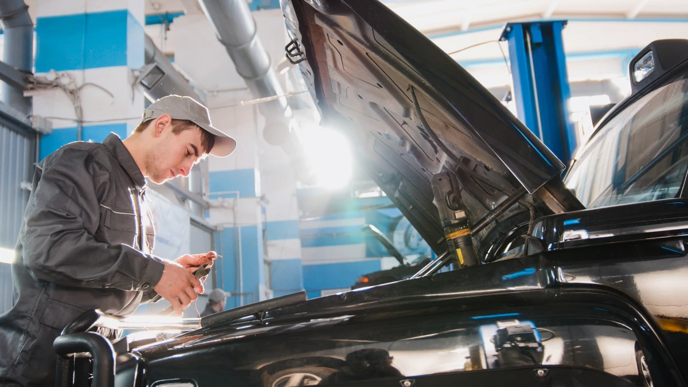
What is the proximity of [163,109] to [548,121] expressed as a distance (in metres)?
2.96

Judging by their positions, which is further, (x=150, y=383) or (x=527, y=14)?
(x=527, y=14)

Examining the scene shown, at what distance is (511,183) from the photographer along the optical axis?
140cm

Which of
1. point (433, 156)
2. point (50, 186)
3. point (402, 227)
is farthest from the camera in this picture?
point (402, 227)

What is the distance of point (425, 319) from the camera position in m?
1.02

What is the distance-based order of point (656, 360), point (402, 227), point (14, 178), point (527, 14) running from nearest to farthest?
point (656, 360)
point (14, 178)
point (527, 14)
point (402, 227)

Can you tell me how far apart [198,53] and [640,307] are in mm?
8050

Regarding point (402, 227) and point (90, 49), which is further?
point (402, 227)

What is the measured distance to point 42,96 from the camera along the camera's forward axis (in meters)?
4.61

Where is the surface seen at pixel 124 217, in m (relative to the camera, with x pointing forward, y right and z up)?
(1.64, -0.75, -0.08)

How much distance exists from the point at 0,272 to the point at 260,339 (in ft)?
12.5

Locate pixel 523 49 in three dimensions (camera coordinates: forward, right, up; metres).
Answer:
(3.78, 1.40, 1.12)

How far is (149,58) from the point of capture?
19.8ft

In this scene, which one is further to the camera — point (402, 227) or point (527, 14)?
point (402, 227)

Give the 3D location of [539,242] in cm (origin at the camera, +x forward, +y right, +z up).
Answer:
(111, 45, -11)

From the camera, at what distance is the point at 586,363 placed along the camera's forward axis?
95cm

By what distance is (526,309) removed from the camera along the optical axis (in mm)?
1001

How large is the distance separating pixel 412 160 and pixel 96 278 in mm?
1277

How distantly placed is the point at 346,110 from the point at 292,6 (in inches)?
27.1

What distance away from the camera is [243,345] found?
1.03m

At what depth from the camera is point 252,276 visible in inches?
340

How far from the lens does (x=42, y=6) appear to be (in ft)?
15.6

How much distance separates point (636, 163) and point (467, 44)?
7060mm
